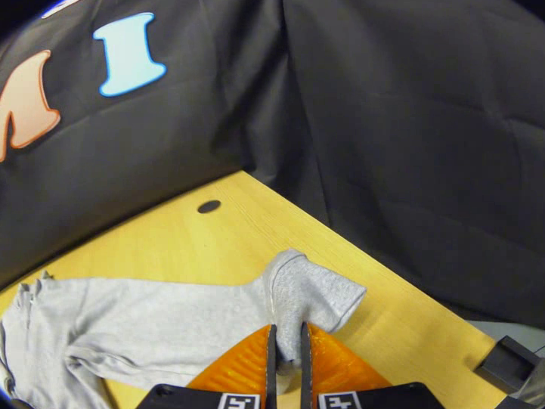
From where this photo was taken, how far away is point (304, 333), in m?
0.117 m
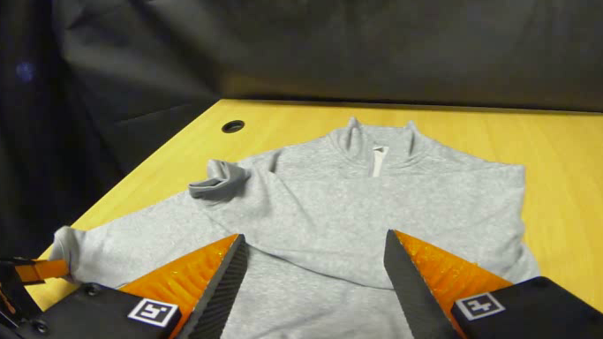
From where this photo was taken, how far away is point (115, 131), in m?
0.744 m
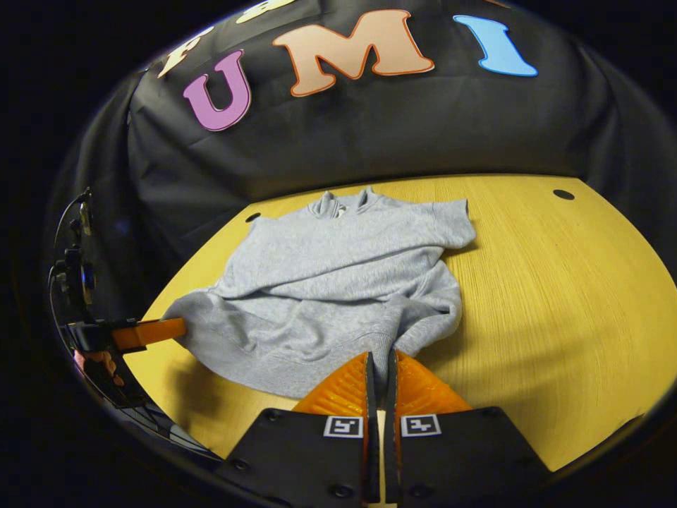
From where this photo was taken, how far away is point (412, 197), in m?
0.453 m
